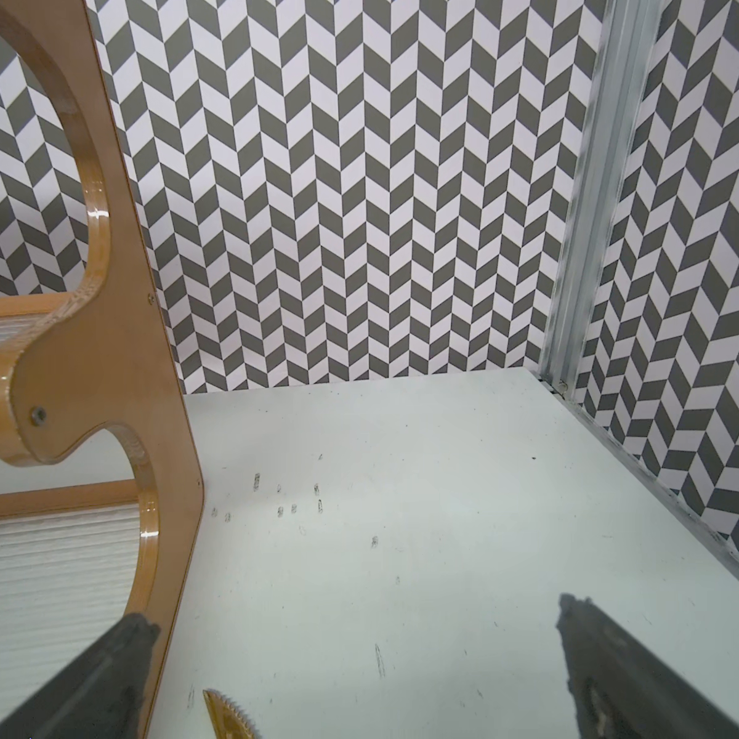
fingertip plane to the thin yellow-brown toothed strip seen at x=228, y=712: 2.1 in
gripper-frame in-plane TCP move to the thin yellow-brown toothed strip seen at x=228, y=712: left 2.2 in, down 5.6 in
